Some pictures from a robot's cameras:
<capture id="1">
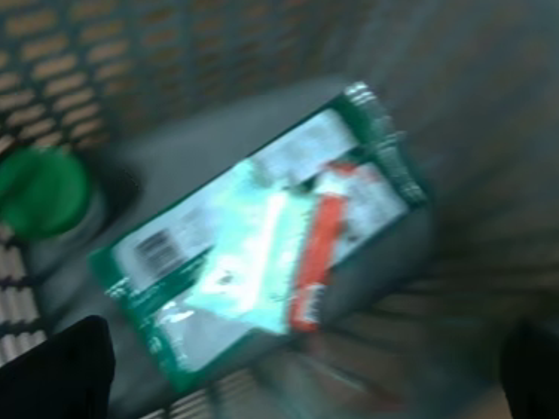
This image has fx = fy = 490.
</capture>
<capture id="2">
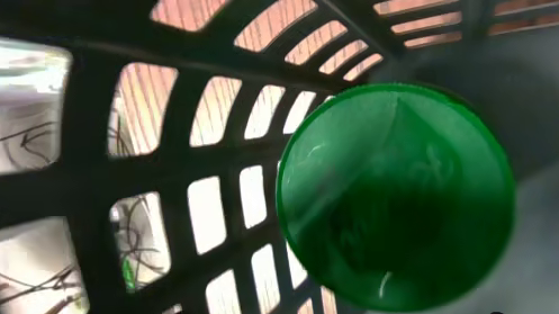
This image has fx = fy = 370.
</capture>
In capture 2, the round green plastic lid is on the right.
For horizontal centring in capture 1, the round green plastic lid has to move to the right.
